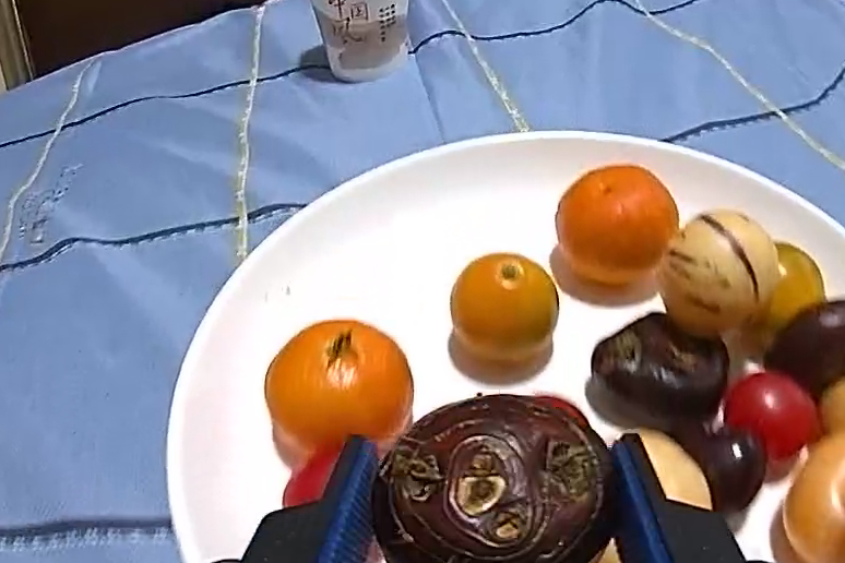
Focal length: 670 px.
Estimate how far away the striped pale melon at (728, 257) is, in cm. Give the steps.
Physical size ≈ 4.0 cm
Edges: (696, 334), (746, 215)
Size in pixels = √((746 − 696)² + (334 − 215)²) = 129 px
Depth = focal length × physical size ÷ size in pixels = 670 × 4.0 ÷ 129 = 20.8 cm
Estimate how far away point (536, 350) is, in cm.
22.5
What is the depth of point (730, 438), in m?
0.178
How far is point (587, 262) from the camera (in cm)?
24.7
